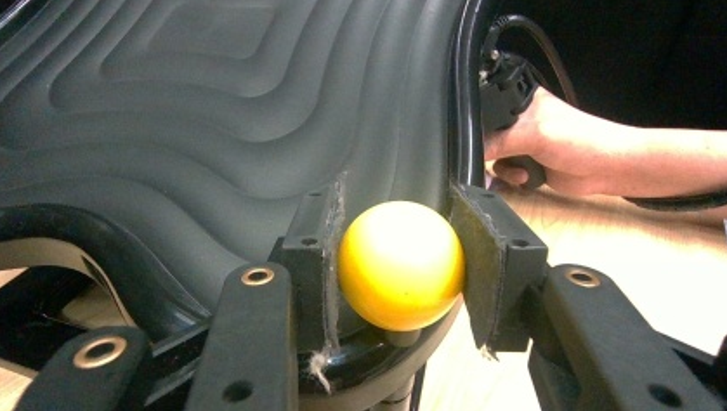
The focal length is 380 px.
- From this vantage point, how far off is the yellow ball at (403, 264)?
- 89 mm.
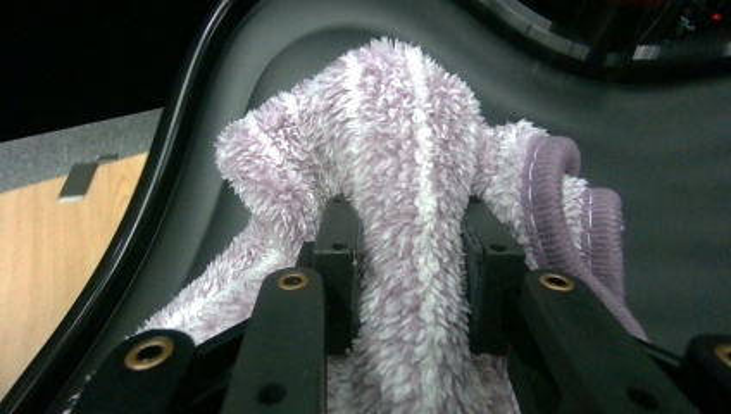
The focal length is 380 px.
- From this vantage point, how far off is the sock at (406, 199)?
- 89 mm.
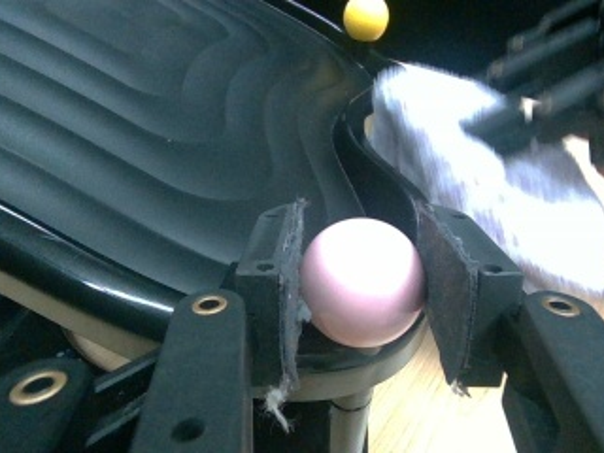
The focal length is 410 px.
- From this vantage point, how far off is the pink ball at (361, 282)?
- 90 mm.
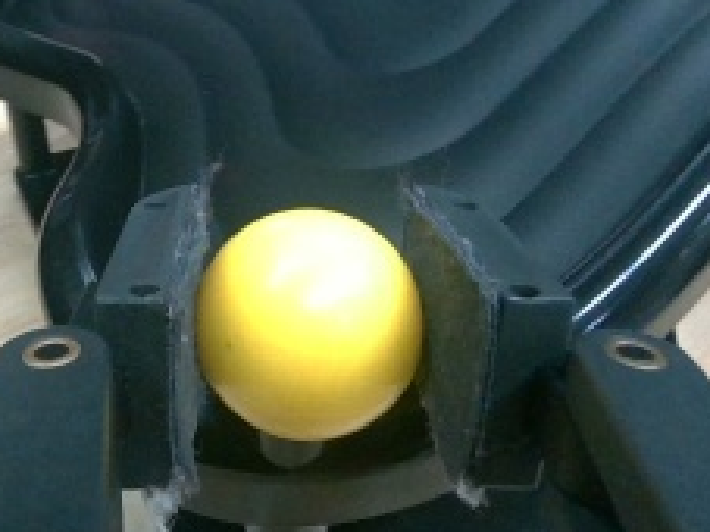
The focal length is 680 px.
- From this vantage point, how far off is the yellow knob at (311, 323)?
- 76 mm.
